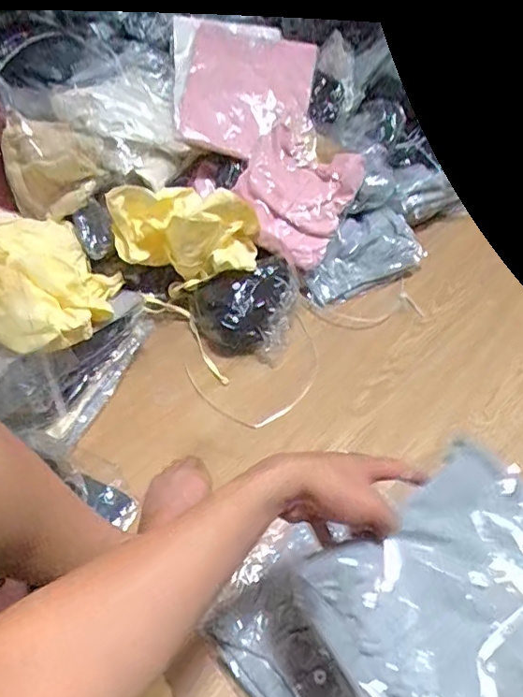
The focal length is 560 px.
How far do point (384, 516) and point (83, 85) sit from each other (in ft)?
2.666

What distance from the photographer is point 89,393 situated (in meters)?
0.796

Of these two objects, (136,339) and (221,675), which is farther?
(136,339)

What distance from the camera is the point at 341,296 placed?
0.900 m

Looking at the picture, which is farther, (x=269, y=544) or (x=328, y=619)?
(x=269, y=544)

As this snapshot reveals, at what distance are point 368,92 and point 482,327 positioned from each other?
483 millimetres

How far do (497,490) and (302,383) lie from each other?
32.6cm

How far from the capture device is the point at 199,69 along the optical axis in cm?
94.3

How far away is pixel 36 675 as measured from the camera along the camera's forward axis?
0.948 feet

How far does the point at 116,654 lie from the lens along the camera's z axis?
1.043 ft

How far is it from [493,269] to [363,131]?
369 millimetres

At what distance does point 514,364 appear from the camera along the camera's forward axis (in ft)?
2.602

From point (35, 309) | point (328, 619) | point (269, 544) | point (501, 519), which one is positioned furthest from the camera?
point (35, 309)

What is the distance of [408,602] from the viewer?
0.460m

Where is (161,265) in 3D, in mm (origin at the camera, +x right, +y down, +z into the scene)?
(-155, -129, 860)

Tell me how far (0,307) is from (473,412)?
63.8 centimetres

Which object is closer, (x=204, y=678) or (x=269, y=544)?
(x=204, y=678)

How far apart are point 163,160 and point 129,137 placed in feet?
0.209

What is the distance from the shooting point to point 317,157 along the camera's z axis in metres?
0.922

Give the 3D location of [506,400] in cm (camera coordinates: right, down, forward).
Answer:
(33.2, 7.1, 75.7)

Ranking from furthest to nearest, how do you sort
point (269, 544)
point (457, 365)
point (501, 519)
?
point (457, 365), point (269, 544), point (501, 519)

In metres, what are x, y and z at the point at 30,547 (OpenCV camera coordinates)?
(-0.174, 0.150, 0.420)

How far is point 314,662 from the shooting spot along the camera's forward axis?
547 millimetres
